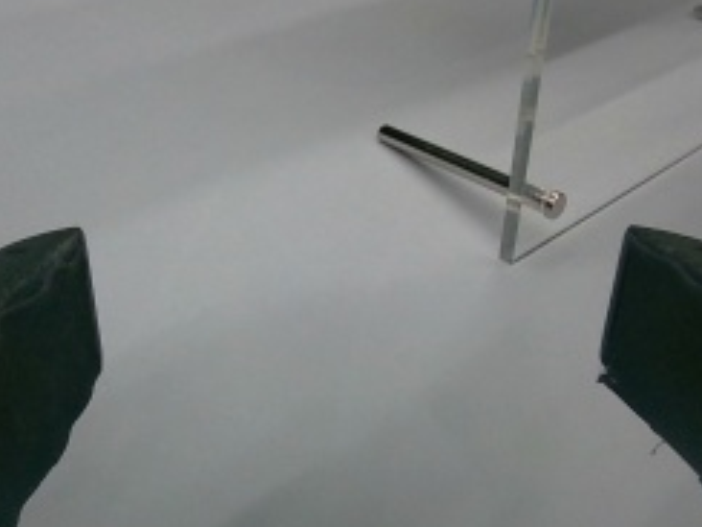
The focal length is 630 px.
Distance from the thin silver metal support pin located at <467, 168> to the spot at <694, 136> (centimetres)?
10.4 centimetres.
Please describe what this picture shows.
Two dark green gripper fingers frame a pale surface on which a slender metal pin lies, partly behind an upright transparent panel.
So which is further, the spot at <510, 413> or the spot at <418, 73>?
The spot at <418, 73>.
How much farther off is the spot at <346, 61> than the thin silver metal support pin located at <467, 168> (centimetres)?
5.5 centimetres.
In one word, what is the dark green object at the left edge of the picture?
Gripper
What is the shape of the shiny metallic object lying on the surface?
A thin, straight cylinder
